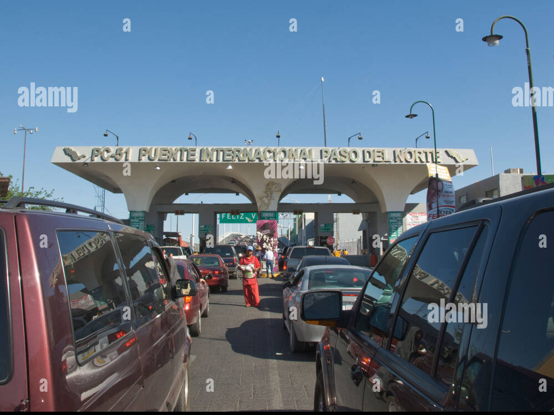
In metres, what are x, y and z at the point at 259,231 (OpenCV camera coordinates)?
(-1.23, 1.66, 33.43)

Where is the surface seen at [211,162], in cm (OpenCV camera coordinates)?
(-417, -288, 3050)

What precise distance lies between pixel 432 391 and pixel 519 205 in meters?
0.74

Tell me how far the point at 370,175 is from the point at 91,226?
3125 cm

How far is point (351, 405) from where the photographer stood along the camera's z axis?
2.70 metres

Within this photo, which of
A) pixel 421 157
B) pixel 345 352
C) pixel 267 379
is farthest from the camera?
pixel 421 157

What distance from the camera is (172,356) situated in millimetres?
4061

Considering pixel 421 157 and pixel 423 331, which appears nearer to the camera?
pixel 423 331

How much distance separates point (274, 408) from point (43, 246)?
4.15m

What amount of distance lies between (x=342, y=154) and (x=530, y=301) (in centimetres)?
2929

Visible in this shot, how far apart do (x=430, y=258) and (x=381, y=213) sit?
35.2 m

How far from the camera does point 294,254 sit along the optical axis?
22.4m

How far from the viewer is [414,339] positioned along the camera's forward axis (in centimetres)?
212

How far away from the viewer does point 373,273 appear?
331 cm

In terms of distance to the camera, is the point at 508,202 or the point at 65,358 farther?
the point at 65,358

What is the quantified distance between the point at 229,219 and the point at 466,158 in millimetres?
19575

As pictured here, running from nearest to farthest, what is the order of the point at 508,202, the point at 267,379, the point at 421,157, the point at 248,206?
the point at 508,202 → the point at 267,379 → the point at 421,157 → the point at 248,206

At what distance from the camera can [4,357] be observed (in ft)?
5.92

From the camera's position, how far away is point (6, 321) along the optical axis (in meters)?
1.85

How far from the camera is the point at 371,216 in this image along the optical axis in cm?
3927

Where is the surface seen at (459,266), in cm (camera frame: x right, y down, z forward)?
(72, 23, 186)

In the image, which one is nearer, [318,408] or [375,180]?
[318,408]

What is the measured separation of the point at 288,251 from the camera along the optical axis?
84.2 feet
